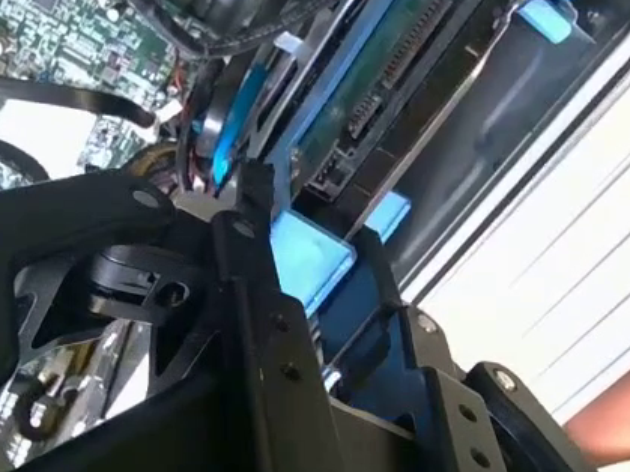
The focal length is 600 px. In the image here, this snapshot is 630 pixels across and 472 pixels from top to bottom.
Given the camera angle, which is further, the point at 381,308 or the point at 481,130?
the point at 481,130

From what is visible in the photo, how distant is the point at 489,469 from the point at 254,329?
0.038 metres

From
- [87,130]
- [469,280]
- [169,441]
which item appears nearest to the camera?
[169,441]

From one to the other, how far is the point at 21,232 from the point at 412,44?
0.332 feet

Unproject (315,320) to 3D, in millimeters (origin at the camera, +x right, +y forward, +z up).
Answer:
(0, 148, -21)

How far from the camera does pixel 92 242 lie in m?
0.091

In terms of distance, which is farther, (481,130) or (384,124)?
(481,130)

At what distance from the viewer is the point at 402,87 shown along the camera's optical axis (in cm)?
14.6

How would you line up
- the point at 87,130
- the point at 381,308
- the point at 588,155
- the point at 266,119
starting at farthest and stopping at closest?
the point at 588,155, the point at 87,130, the point at 266,119, the point at 381,308

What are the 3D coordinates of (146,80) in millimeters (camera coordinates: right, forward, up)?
(-90, 312, 83)

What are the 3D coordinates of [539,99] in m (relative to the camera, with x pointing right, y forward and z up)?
(0.074, 0.201, 0.045)

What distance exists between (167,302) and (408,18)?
0.292ft

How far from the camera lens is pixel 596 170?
373 mm

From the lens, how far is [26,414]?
36.1 cm

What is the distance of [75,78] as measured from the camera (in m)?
0.308

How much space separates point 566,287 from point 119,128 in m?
0.309

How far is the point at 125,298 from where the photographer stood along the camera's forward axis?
0.101 meters

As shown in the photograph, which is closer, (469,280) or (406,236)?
(406,236)

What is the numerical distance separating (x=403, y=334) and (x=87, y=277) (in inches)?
2.37

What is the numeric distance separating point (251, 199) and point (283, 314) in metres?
0.048

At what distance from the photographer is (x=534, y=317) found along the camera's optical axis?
16.86 inches

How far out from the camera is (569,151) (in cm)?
36.8

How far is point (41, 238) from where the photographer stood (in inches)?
3.20
